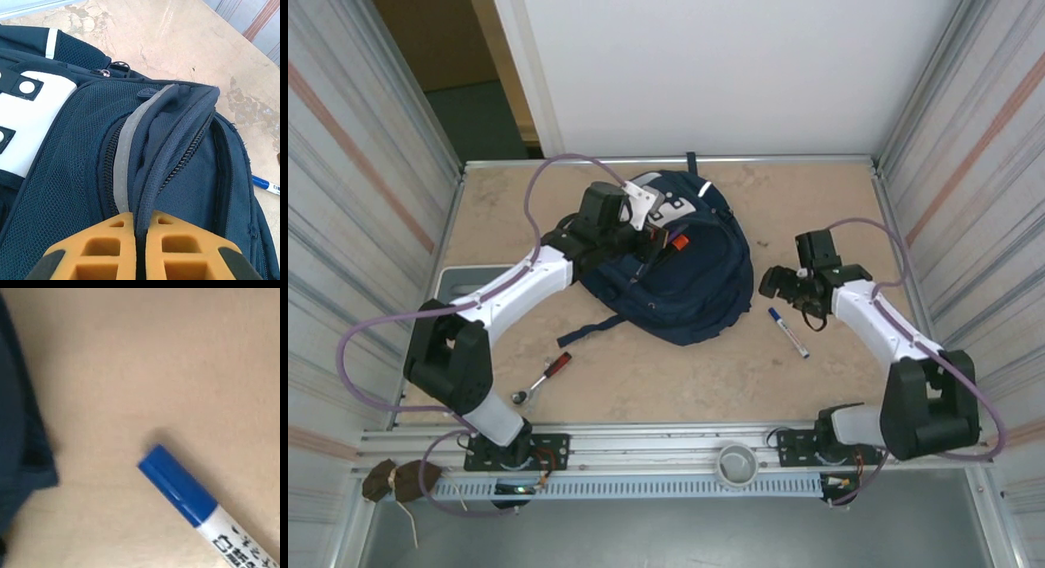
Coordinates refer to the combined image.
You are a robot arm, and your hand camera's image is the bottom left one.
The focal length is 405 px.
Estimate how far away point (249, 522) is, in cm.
16.3
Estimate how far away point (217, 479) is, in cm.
16.5
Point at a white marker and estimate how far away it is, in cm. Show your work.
Pixel: (232, 536)
Endpoints: (224, 557), (248, 534)
Apparent size = sqrt((248 - 224)**2 + (557 - 534)**2) = 33 px
Physical size ~ 1.3 cm
Distance from the camera = focal length * physical size / apparent size = 405 * 1.3 / 33 = 16.0 cm
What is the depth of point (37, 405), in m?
0.183
